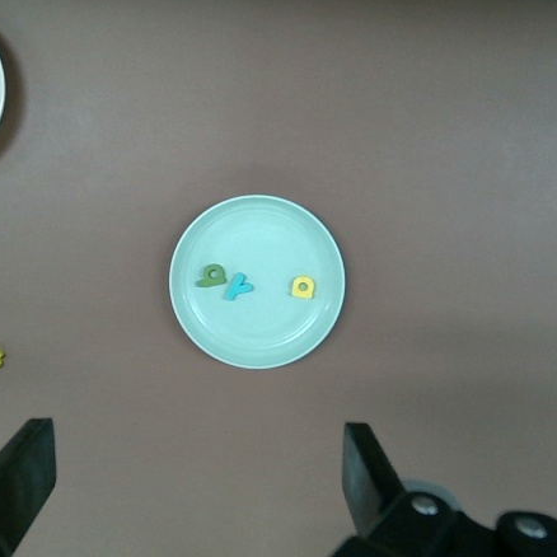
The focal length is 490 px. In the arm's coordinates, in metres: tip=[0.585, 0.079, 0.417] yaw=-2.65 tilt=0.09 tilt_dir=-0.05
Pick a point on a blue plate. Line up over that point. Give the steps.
Blue plate: pixel (265, 242)
Spot straight below the gripper: (252, 280)
Offset right in the image ~ 0.016 m
Offset up in the image ~ 0.045 m
Image right, in the arm's axes = (cos(yaw), sin(yaw)) = (cos(-2.65), sin(-2.65)) = (-0.882, -0.472)
Image up, in the arm's axes = (-sin(yaw), cos(yaw)) = (0.472, -0.882)
Move = offset right * image right + offset up * image up = 0.016 * (-0.882, -0.472) + 0.045 * (0.472, -0.882) = (0.007, -0.047) m
Target = tip + move = (0.585, 0.079) + (0.007, -0.047) = (0.592, 0.032) m
Length of the move = sqrt(0.007**2 + (-0.047)**2) = 0.048 m
Lined up to begin with (within 0.02 m)? 0.048 >= 0.02, so no
